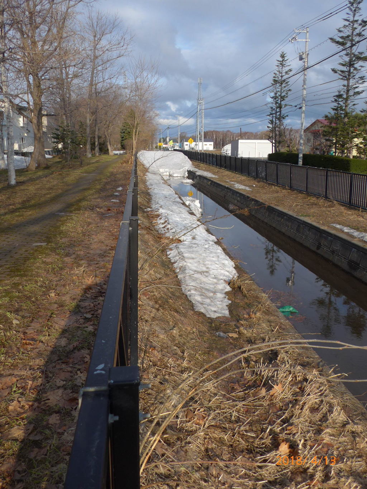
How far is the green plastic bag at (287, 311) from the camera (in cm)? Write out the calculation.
Endpoints: (278, 308), (298, 312)
Real span ≈ 36.5 cm
Span in pixels = sqrt((298 - 278)^2 + (312 - 308)^2) = 20 px
Focal length ≈ 410 px
Depth = focal length * real span / span in pixels = 410 * 36.5 / 20 = 748.2 cm
